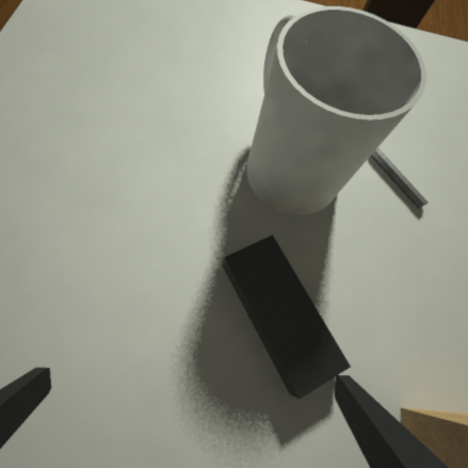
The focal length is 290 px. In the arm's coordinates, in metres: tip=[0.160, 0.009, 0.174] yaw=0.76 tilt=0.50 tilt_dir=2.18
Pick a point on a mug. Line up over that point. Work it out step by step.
Mug: at (340, 77)
Where the gripper would land: (196, 367)
Error right in the image ≈ 0.095 m
Error up in the image ≈ 0.203 m
Image right, in the arm's axes = (cos(yaw), sin(yaw)) = (cos(0.76), sin(0.76)) = (0.725, 0.689)
Image up, in the arm's axes = (-sin(yaw), cos(yaw)) = (-0.689, 0.725)
Move = error right * image right + error up * image up = 0.095 * (0.725, 0.689) + 0.203 * (-0.689, 0.725) = (-0.071, 0.213) m
Target = tip + move = (0.160, 0.009) + (-0.071, 0.213) = (0.089, 0.222) m
Length of the move = sqrt((-0.071)^2 + 0.213^2) = 0.225 m
Lined up before the move (within 0.02 m)? 0.225 >= 0.02, so no
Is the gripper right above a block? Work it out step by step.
Block: at (285, 317)
Where the gripper would land: (196, 367)
Error right in the image ≈ 0.059 m
Error up in the image ≈ 0.035 m
Image right, in the arm's axes = (cos(yaw), sin(yaw)) = (cos(0.76), sin(0.76)) = (0.725, 0.689)
Image up, in the arm's axes = (-sin(yaw), cos(yaw)) = (-0.689, 0.725)
Move = error right * image right + error up * image up = 0.059 * (0.725, 0.689) + 0.035 * (-0.689, 0.725) = (0.019, 0.066) m
Target = tip + move = (0.160, 0.009) + (0.019, 0.066) = (0.179, 0.075) m
Length of the move = sqrt(0.019^2 + 0.066^2) = 0.069 m
Lined up (within 0.02 m)? 0.069 >= 0.02, so no
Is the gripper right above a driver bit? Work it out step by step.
Driver bit: at (399, 178)
Where the gripper would land: (196, 367)
Error right in the image ≈ 0.175 m
Error up in the image ≈ 0.164 m
Image right, in the arm's axes = (cos(yaw), sin(yaw)) = (cos(0.76), sin(0.76)) = (0.725, 0.689)
Image up, in the arm's axes = (-sin(yaw), cos(yaw)) = (-0.689, 0.725)
Move = error right * image right + error up * image up = 0.175 * (0.725, 0.689) + 0.164 * (-0.689, 0.725) = (0.014, 0.239) m
Target = tip + move = (0.160, 0.009) + (0.014, 0.239) = (0.174, 0.248) m
Length of the move = sqrt(0.014^2 + 0.239^2) = 0.239 m
Lined up (within 0.02 m)? 0.239 >= 0.02, so no
